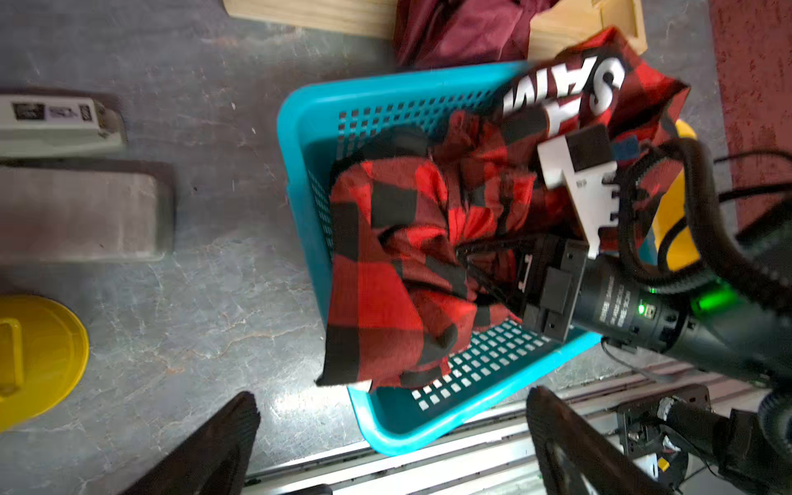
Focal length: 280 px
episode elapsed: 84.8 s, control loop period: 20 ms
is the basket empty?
No, there's checked fabric in it.
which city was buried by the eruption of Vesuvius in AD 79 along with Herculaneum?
Pompeii was buried in that eruption.
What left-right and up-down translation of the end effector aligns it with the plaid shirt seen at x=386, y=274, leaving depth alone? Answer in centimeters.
left 0.4 cm / up 0.5 cm
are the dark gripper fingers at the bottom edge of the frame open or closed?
Open, spread apart
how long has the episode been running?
It has been running for 84.8 s.
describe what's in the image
A robot arm reaches into a teal plastic basket holding a red and black plaid garment, with yellow, grey and wooden items around it on a grey marbled surface.
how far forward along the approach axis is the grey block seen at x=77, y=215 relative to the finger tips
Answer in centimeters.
13.7 cm
